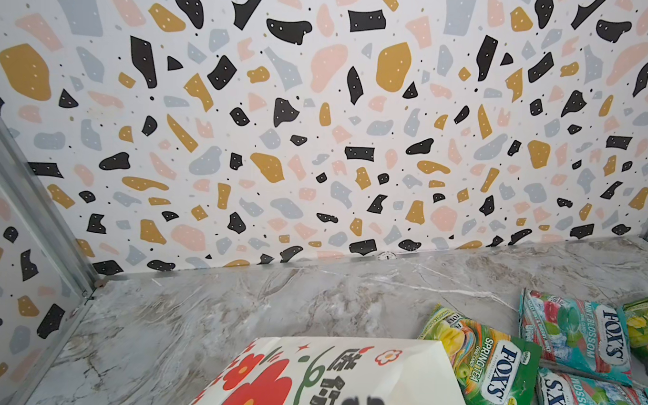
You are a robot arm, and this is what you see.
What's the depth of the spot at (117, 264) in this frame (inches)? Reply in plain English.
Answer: The distance from the camera to the spot at (117, 264) is 26.3 inches.
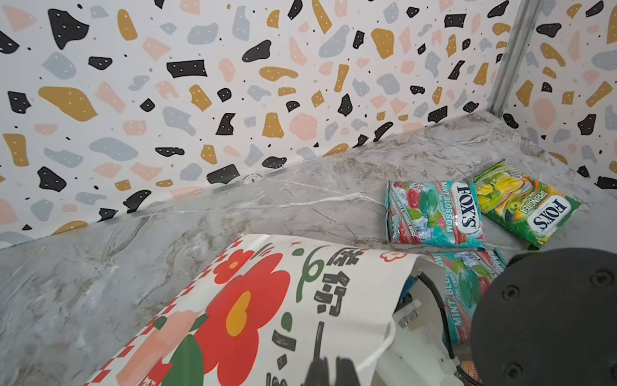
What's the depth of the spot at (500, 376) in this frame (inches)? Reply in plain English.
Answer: The distance from the camera to the spot at (500, 376) is 3.8 inches.
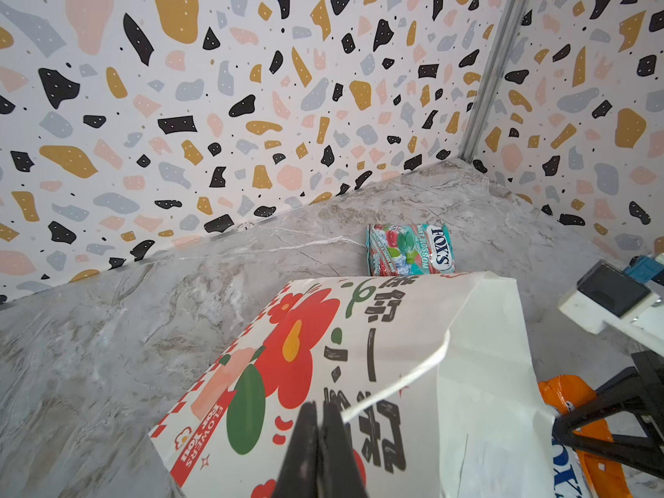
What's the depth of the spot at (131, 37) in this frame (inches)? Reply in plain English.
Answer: The distance from the camera to the spot at (131, 37) is 14.6 inches.
